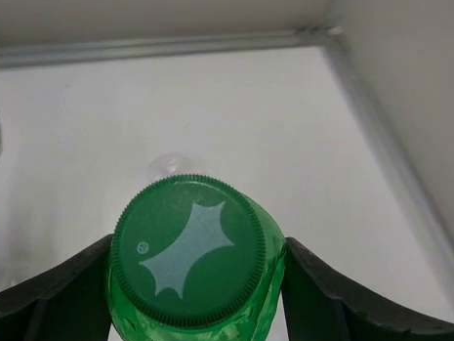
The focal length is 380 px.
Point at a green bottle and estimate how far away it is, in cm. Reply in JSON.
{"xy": [196, 271], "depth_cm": 11.3}
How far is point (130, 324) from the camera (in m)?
0.12
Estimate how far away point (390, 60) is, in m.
0.62
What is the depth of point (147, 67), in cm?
64.4
